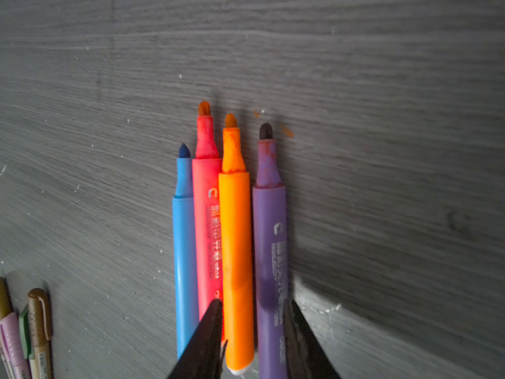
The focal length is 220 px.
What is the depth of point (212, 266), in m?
0.115
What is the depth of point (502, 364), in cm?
7.9
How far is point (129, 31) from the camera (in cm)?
14.0
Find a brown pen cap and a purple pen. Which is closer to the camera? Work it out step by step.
Brown pen cap: pixel (41, 327), depth ≈ 23.5 cm
Purple pen: pixel (269, 190), depth ≈ 10.0 cm
Depths: 10.0 < 23.5
Closer to the camera: purple pen
